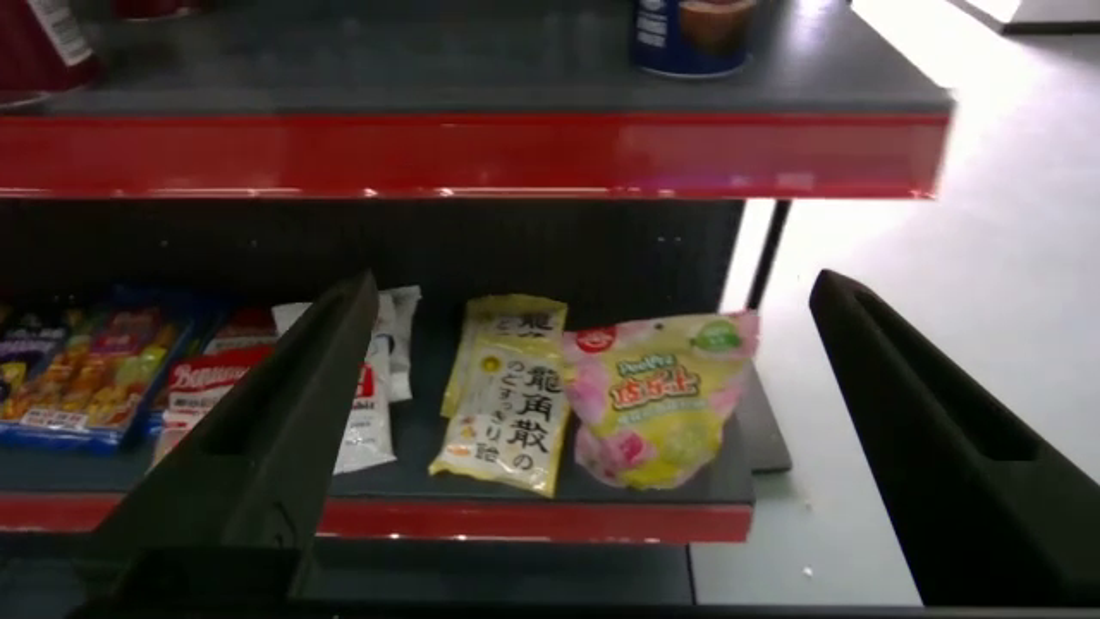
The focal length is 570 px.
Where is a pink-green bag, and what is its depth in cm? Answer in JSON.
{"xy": [662, 399], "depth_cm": 52.0}
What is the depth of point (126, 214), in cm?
69.6
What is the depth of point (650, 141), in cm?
27.0
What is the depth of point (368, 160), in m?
0.273
